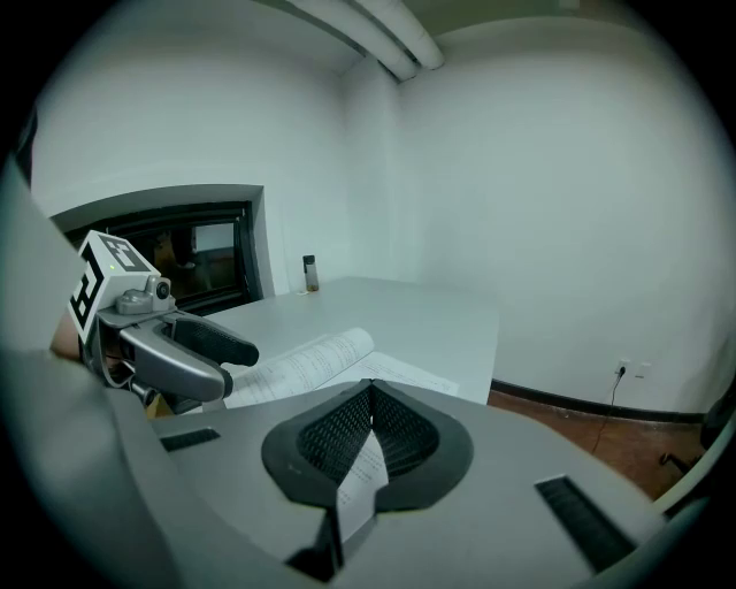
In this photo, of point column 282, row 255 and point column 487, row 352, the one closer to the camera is point column 487, row 352.
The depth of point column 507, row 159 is 64.5 centimetres.
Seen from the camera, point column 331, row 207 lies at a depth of 109.2 centimetres.
